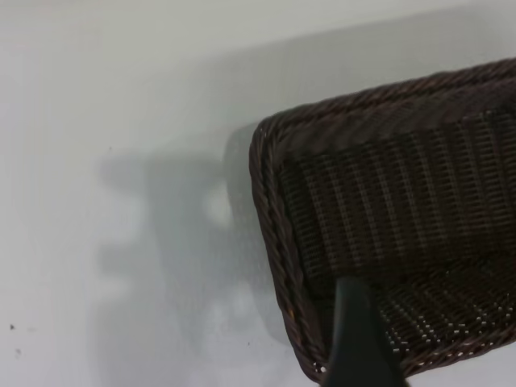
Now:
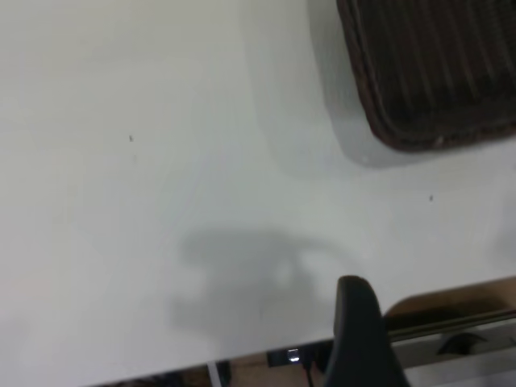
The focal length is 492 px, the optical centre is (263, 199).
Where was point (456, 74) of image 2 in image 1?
[383, 245]
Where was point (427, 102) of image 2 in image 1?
[354, 277]
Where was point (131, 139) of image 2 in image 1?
[11, 329]
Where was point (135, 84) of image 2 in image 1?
[15, 261]
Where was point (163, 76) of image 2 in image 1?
[50, 251]
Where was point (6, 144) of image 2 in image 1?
out of view
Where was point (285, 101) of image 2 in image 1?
[199, 274]
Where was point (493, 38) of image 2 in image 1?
[420, 205]
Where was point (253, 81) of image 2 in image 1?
[162, 253]
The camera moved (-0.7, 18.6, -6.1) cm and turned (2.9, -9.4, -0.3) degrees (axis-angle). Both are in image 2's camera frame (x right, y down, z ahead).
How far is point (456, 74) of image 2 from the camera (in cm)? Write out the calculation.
Match in image 1: (383, 245)
Lens distortion: small
Corrected for the turn = (383, 245) rotated by (-2.9, 9.4, 0.3) degrees = (474, 275)
Shift in y = 275 - 74 = 201 px
Pixels from centre = 275 - 199 = 76 px
Depth = (focal length × move down - pixels from centre × move ahead) / shift = (492 × 18.6 - 76 × (-6.1)) / 201 = (9151.2 - (-463.6)) / 201 = 9614.8 / 201 = 47.8 cm
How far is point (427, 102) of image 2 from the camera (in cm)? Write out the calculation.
Match in image 1: (354, 277)
Lens distortion: small
Corrected for the turn = (354, 277) rotated by (-2.9, 9.4, 0.3) degrees = (442, 308)
Shift in y = 308 - 102 = 206 px
Pixels from centre = 308 - 199 = 109 px
Depth = (focal length × move down - pixels from centre × move ahead) / shift = (492 × 18.6 - 109 × (-6.1)) / 206 = (9151.2 - (-664.9)) / 206 = 9816.1 / 206 = 47.7 cm
